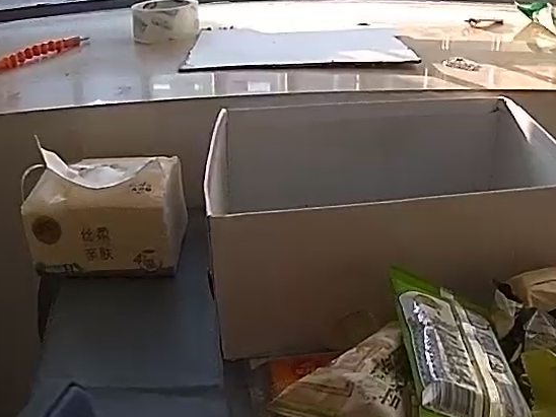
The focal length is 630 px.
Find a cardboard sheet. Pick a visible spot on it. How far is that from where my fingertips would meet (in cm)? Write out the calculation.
Where the fingertips would meet: at (356, 365), depth ≈ 13.1 cm
Cardboard sheet: at (219, 47), depth ≈ 77.2 cm
Forward = object depth - fingertip depth = 77.2 - 13.1 = 64.1 cm
Right of the fingertips ≈ -17.7 cm
Down from the fingertips ≈ -23.5 cm
Distance = √(forward² + right² + down²) = √(64.1² + (-17.7)² + (-23.5)²) = 70.5 cm
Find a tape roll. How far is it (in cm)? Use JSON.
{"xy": [157, 19], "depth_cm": 80.1}
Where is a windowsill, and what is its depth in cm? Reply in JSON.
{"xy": [518, 56], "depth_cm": 79.4}
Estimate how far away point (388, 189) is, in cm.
63.7
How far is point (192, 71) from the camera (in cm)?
67.8
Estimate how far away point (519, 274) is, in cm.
43.3
